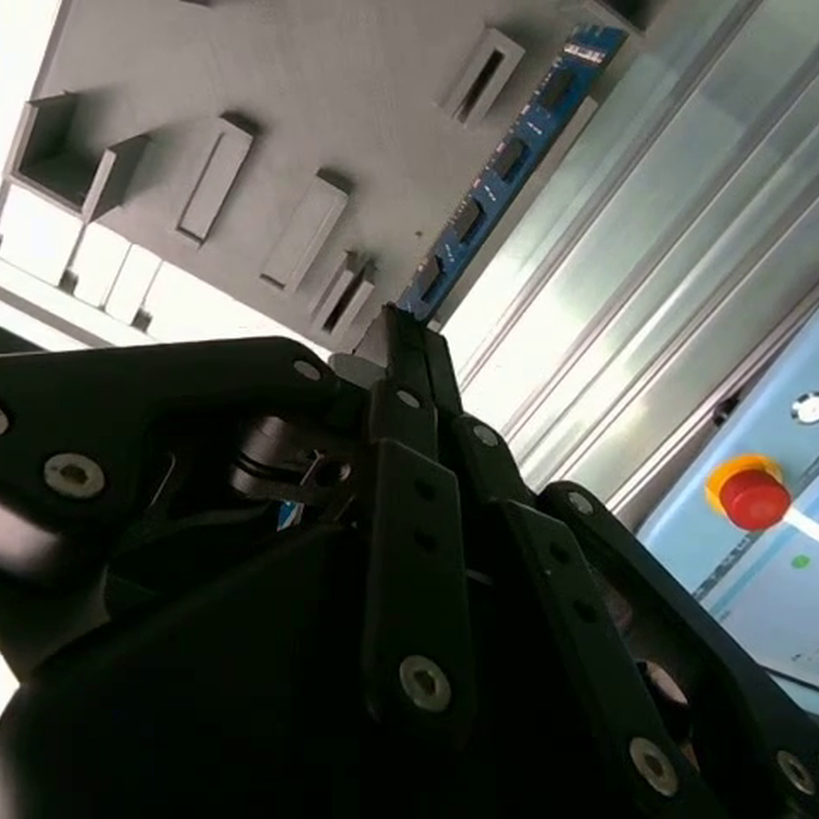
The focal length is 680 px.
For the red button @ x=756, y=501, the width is 2.7 cm.
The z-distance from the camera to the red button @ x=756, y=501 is 32.0 cm.
